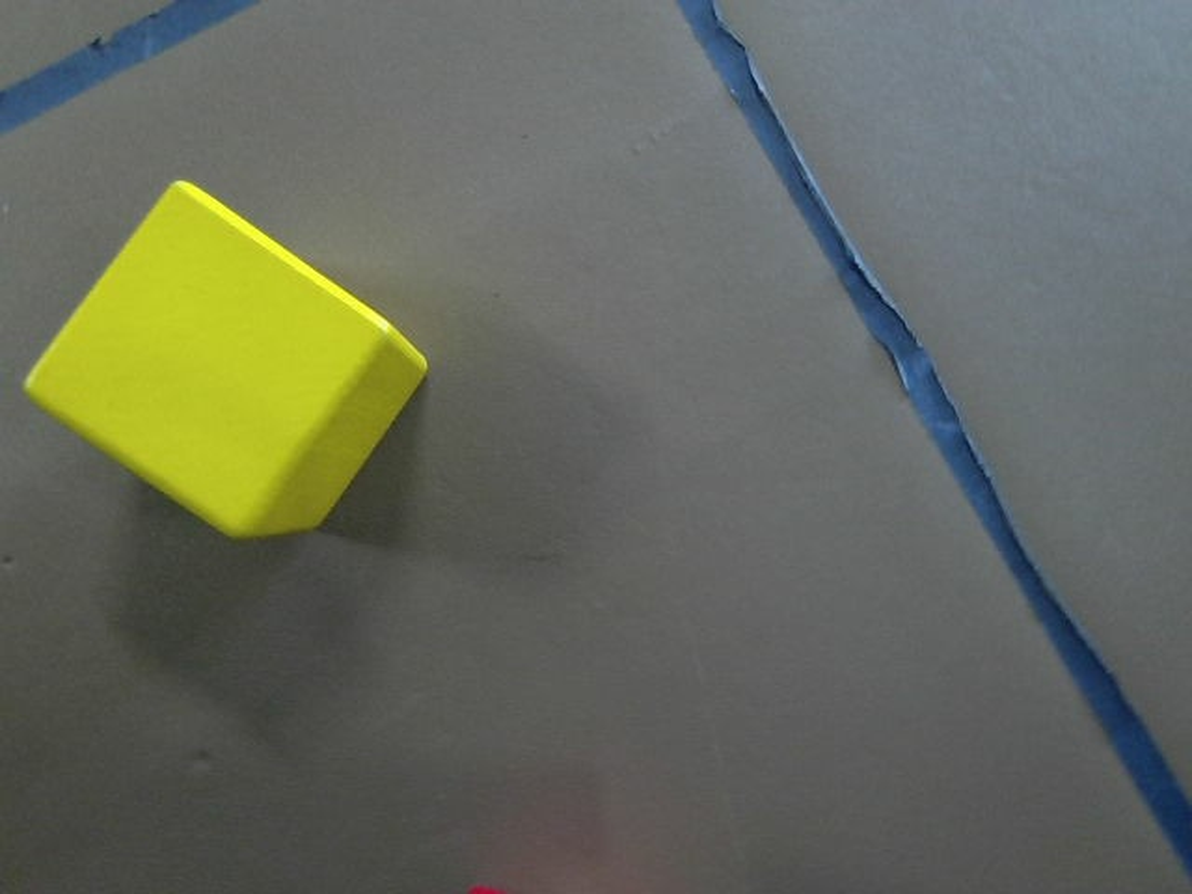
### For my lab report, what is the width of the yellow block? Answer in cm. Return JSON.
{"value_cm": 6.2}

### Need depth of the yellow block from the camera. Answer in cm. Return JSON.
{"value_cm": 15.6}

